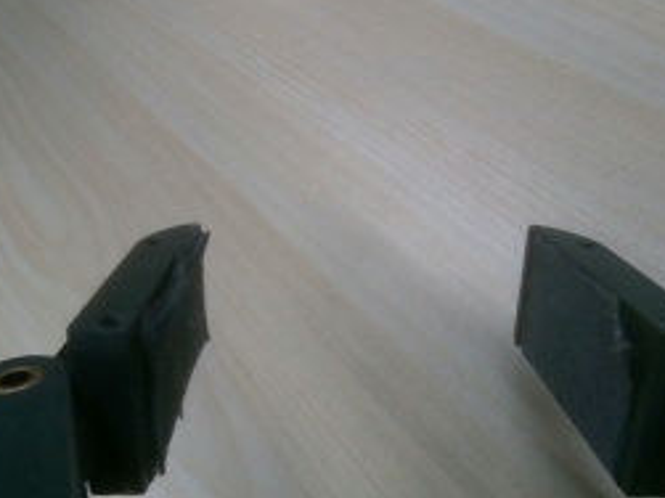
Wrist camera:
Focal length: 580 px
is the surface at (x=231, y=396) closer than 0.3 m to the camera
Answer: Yep
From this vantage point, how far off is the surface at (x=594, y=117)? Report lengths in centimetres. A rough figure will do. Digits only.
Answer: 14
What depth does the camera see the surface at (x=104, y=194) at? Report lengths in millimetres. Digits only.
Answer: 179
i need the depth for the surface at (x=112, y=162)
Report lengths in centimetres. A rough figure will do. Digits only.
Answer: 18
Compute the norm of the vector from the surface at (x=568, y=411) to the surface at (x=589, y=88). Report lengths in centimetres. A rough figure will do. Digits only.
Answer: 9
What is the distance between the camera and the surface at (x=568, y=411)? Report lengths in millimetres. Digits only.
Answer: 87
